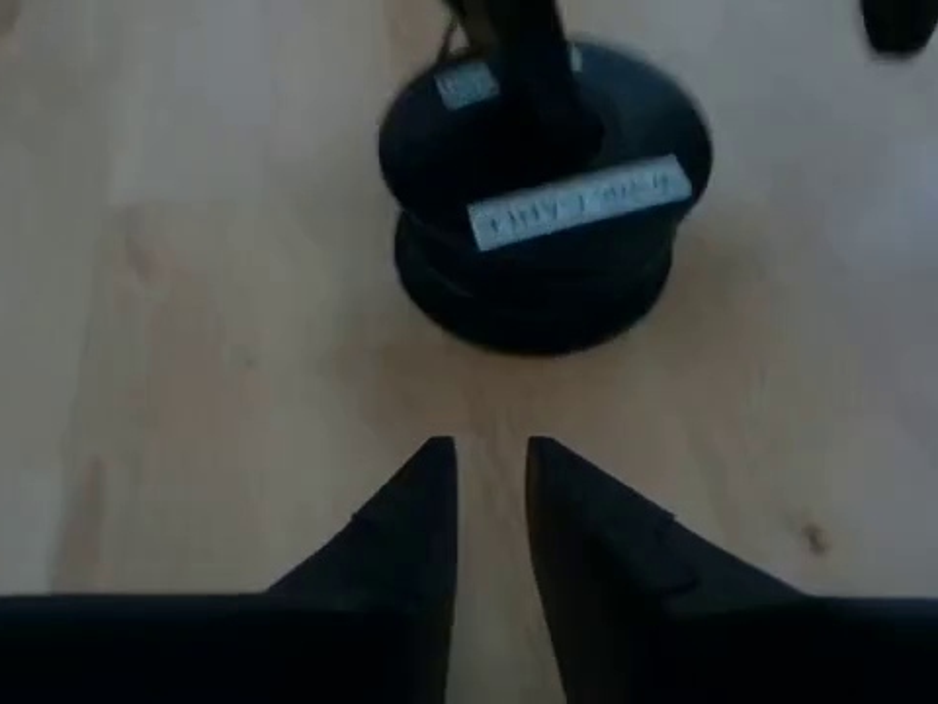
(1) Measure how far the white label located at x=614, y=192 is from the gripper's fingertips.
Solution: That's about 0.057m.
(2) Is the small round black spool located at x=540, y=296 within 0.05m of the gripper's line of approach?
Solution: yes
(3) How far forward until the jaws are level with the small round black spool?
Solution: Approximately 0.029m.
